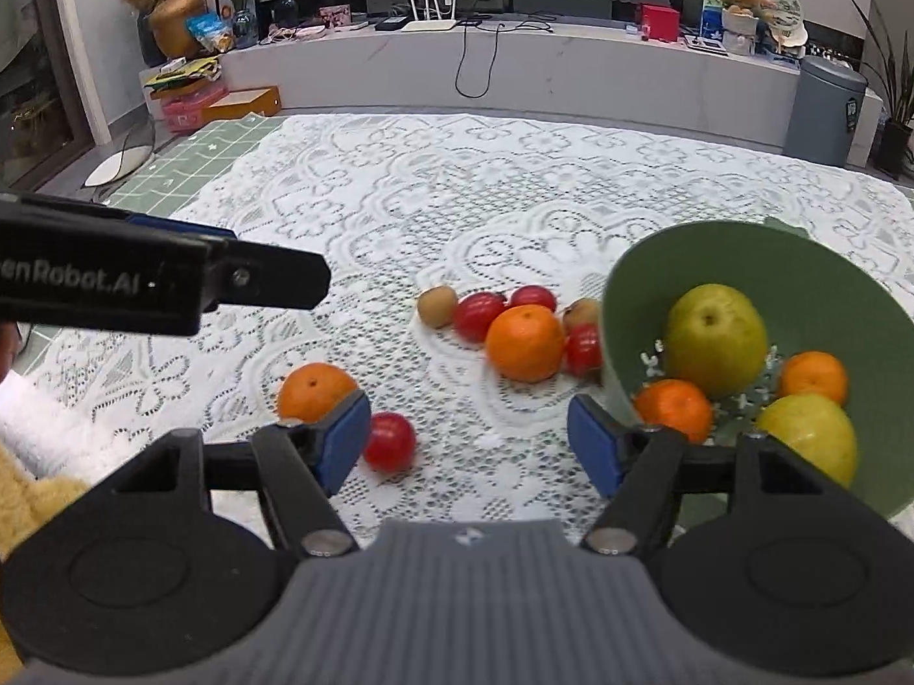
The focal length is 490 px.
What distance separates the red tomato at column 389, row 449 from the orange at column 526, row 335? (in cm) approx. 9.7 cm
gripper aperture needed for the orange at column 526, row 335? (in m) approx. 0.045 m
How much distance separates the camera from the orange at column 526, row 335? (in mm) approx. 267 mm
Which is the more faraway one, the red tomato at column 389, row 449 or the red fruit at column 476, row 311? the red fruit
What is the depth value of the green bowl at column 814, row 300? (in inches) approx. 9.8 in
